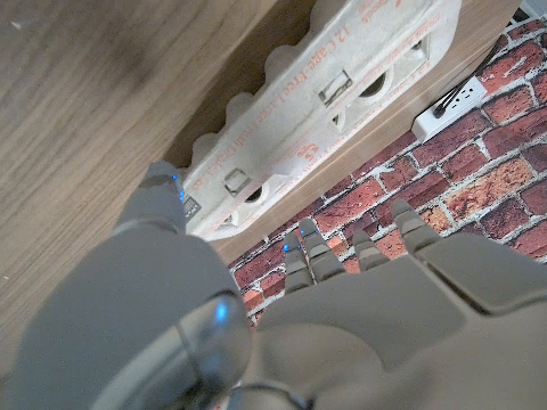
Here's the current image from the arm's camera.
| the surface at (95, 62) distance to camera | 15.3 cm |
| the surface at (114, 128) distance to camera | 19.4 cm |
| depth to the carton located at (320, 103) | 17.0 cm |
| range to the surface at (21, 227) | 23.0 cm |
| the surface at (132, 67) camera depth | 16.5 cm |
| the surface at (62, 257) distance from viewpoint | 29.7 cm |
| the surface at (92, 121) vs the surface at (51, 244) nearer camera | the surface at (92, 121) |
| 3D distance between the carton located at (320, 103) and the surface at (95, 62) | 13.0 cm |
